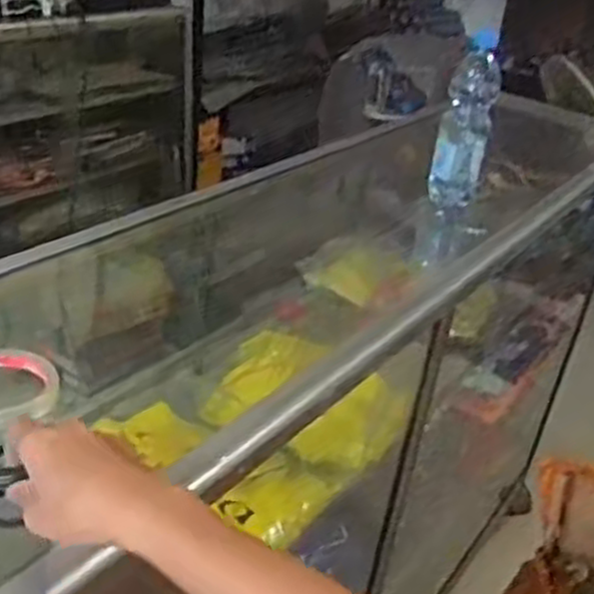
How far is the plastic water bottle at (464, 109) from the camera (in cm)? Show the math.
Opposite edges: (488, 32), (447, 207)
Real size ≈ 25.8 cm
Apparent size = sqrt((488 - 447)^2 + (207 - 32)^2) = 180 px
Focal length ≈ 790 px
Distance from the camera = focal length * real size / apparent size = 790 * 25.8 / 180 = 113.2 cm
